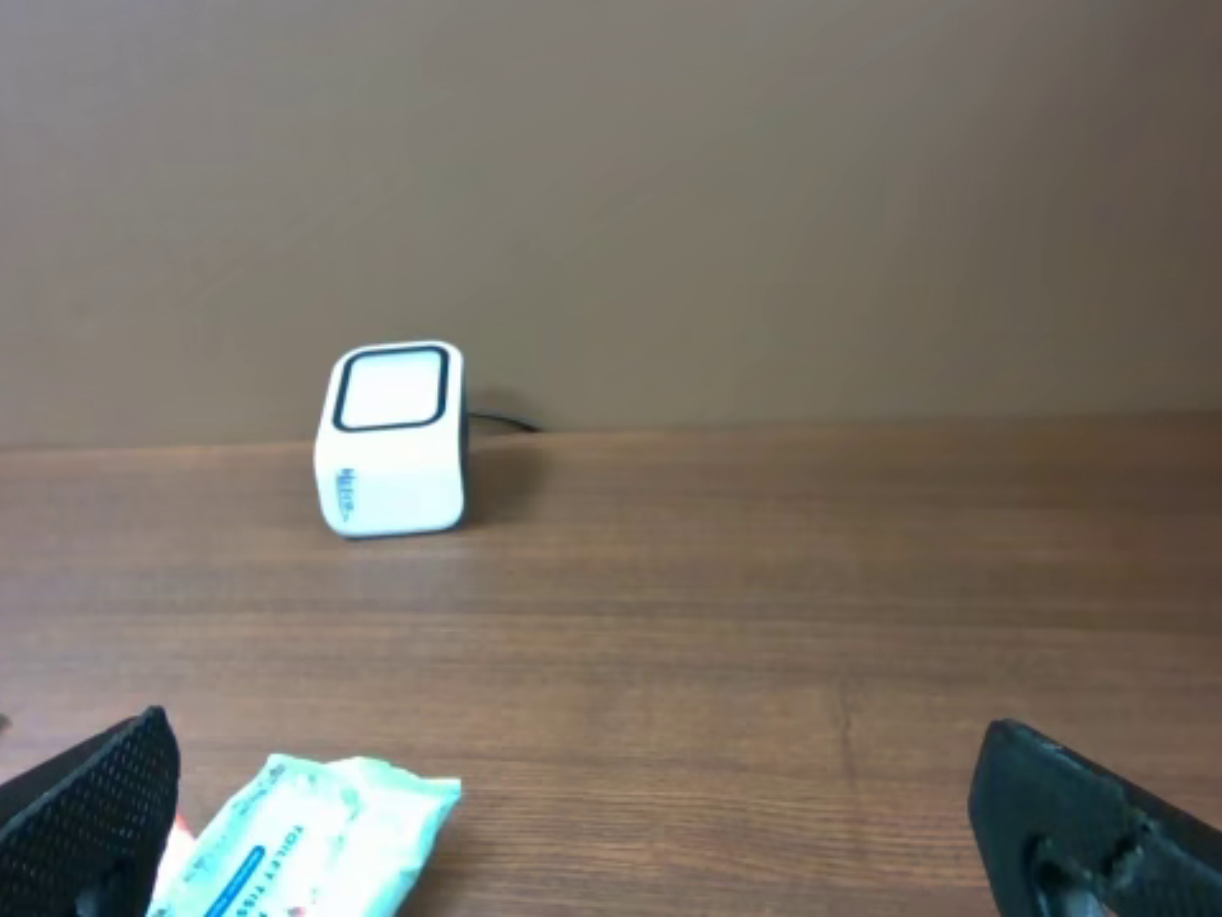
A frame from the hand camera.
Q: Give me the width of the white barcode scanner, please.
A) 0.024 m
B) 0.048 m
C) 0.012 m
D) 0.094 m
A: D) 0.094 m
